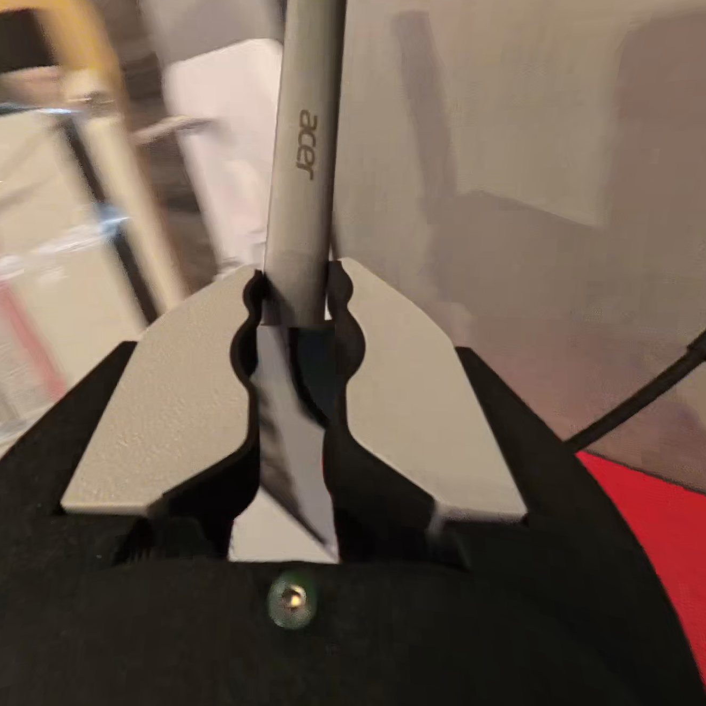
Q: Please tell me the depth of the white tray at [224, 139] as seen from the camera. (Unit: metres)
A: 0.335 m
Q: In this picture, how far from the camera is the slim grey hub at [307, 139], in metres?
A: 0.123 m
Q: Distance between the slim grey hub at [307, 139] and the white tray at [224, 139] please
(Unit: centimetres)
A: 26.2 cm
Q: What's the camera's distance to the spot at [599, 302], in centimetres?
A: 23.0 cm
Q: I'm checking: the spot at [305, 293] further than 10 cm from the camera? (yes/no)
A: yes
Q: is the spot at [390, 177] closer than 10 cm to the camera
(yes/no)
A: no
